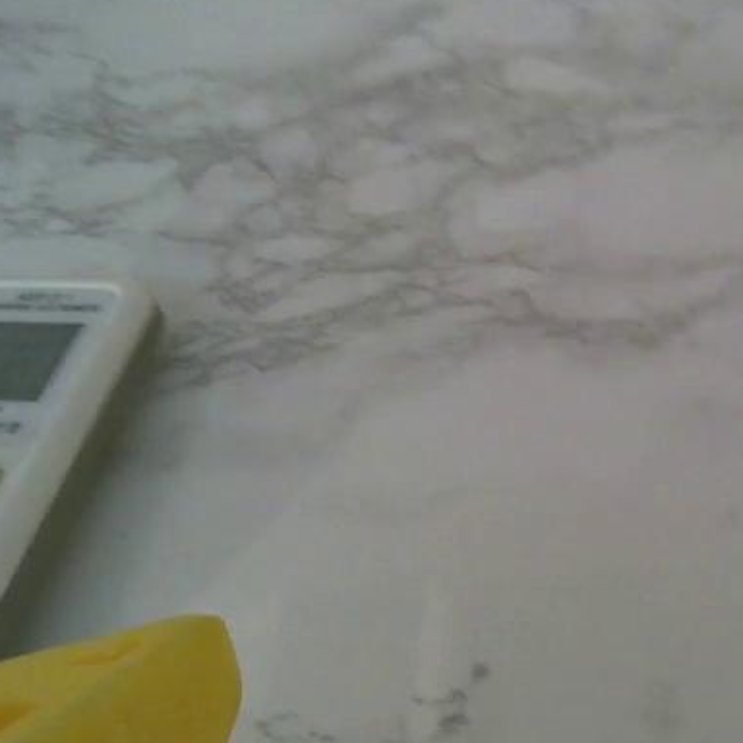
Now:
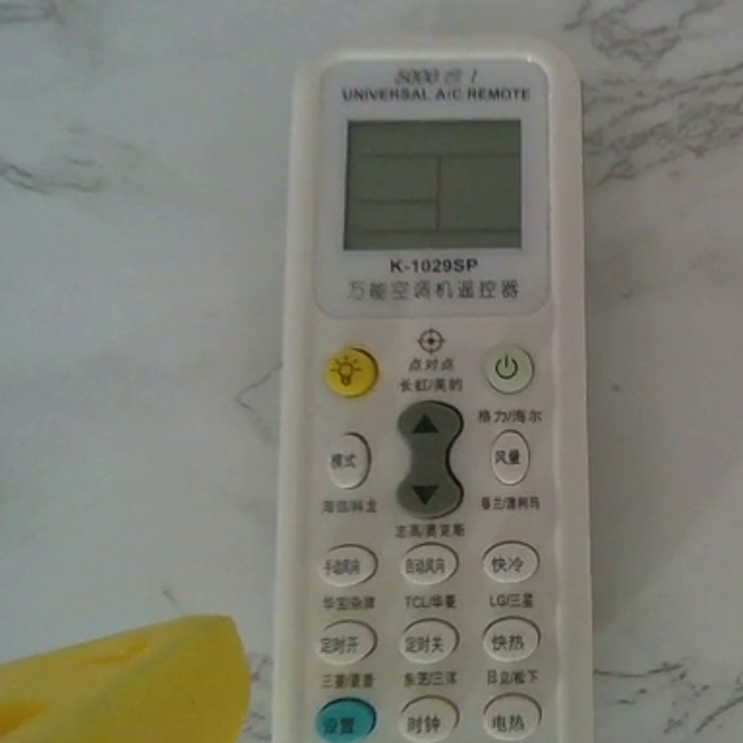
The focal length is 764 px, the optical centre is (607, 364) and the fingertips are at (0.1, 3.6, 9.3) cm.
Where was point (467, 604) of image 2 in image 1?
out of view
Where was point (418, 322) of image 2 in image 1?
out of view
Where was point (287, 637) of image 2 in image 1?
out of view
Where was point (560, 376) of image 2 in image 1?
[16, 486]
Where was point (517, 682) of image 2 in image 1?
out of view
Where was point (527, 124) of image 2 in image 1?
[87, 326]
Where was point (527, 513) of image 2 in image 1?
out of view
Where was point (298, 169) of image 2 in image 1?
out of view
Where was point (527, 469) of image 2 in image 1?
out of view
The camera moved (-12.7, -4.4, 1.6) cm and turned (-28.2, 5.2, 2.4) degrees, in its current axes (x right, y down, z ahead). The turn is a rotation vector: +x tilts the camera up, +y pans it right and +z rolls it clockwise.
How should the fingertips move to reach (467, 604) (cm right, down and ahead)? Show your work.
Match in image 1: out of view, so can't triangulate
Estimated depth ≈ 11.7 cm
Right of the camera = (x - centre x) × depth / focal length = (467 - 607) × 11.7 / 764 = -2.1 cm
Down from the camera = (y - centre y) × depth / focal length = (604 - 364) × 11.7 / 764 = 3.7 cm
From the fingertips = (right, down, depth) - fingertips = (-2.1, 3.7, 11.7) - (0.1, 3.6, 9.3) = (-2.2, 0.1, 2.4) cm
Would the fingertips close on that exact spot? no
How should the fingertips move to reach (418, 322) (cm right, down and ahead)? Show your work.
Match in image 1: out of view, so can't triangulate
Estimated depth ≈ 12.2 cm
Right of the camera = (x - centre x) × depth / focal length = (418 - 607) × 12.2 / 764 = -3.0 cm
Down from the camera = (y - centre y) × depth / focal length = (322 - 364) × 12.2 / 764 = -0.7 cm
From the fingertips = (right, down, depth) - fingertips = (-3.0, -0.7, 12.2) - (0.1, 3.6, 9.3) = (-3.1, -4.3, 2.9) cm
Would the fingertips close on that exact spot? no
